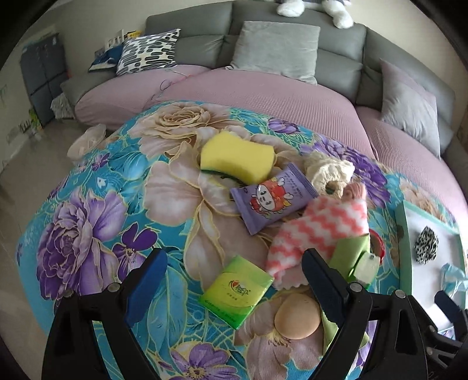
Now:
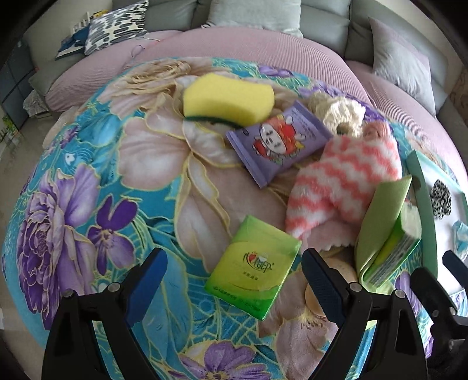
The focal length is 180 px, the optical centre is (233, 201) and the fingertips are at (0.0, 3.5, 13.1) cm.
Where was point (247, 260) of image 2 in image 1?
[231, 285]
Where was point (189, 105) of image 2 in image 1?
[205, 159]
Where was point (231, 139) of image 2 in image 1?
[234, 194]
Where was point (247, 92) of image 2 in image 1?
[252, 155]
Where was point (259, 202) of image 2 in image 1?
[249, 245]
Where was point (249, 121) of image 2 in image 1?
[249, 180]
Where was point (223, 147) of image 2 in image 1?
[227, 199]
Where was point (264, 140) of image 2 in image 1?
[258, 198]
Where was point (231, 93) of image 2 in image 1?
[239, 154]
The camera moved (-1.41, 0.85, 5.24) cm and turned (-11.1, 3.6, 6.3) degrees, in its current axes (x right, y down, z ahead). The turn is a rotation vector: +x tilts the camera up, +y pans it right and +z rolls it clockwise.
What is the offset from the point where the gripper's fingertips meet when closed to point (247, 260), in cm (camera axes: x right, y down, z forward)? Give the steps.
Match in image 1: (231, 285)
Lens distortion: small
Corrected for the turn = (231, 285) rotated by (11.1, -3.6, -6.3) degrees = (227, 246)
Shift in x = 227 − 247 = -20 px
Pixels from centre = 227 − 233 = -6 px
Depth = (focal length × move right − pixels from centre × move ahead) / shift = (180 × (-1.41) − (-6) × 5.24) / (-20) = (-253.8 − (-31.44)) / (-20) = -222.36 / (-20) = 11.1 cm
Right of the camera = (x − centre x) × depth / focal length = (247 − 233) × 11.1 / 180 = 0.9 cm
Down from the camera = (y − centre y) × depth / focal length = (260 − 201) × 11.1 / 180 = 3.6 cm
From the fingertips = (right, down, depth) − fingertips = (0.9, 3.6, 11.1) − (0.0, 3.5, 13.1) = (0.9, 0.1, -2.0) cm
Would closing now pinch that exact spot? yes
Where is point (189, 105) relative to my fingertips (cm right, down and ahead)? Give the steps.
Match in image 1: (205, 159)
Lens distortion: too large to triangulate
Depth ≈ 16.7 cm
Right of the camera ≈ -4.6 cm
Down from the camera ≈ -10.2 cm
From the fingertips = (right, down, depth) − fingertips = (-4.6, -10.2, 16.7) − (0.0, 3.5, 13.1) = (-4.6, -13.7, 3.6) cm
Would closing now pinch that exact spot? no
